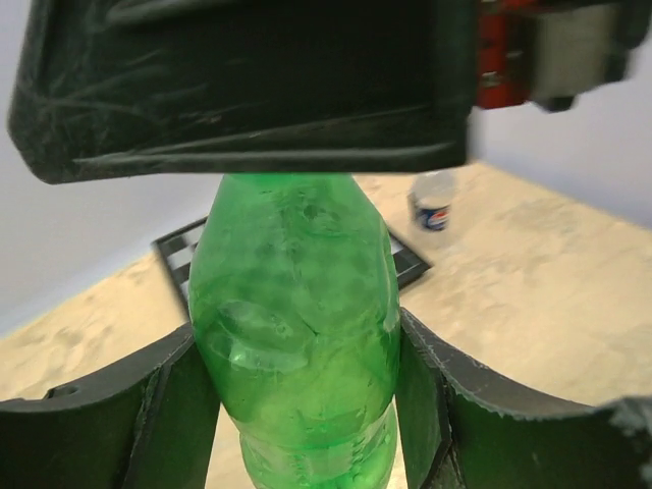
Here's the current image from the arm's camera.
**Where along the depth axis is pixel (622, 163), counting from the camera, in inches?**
That's 22.4 in.

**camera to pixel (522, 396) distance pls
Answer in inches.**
Depth: 2.7 in.

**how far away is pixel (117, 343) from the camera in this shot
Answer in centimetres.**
About 53.2 cm.

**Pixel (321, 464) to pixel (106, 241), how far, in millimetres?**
Looks like 645 mm.

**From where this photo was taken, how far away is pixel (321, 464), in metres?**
It's about 0.112 m away.

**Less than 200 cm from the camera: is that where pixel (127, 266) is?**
yes

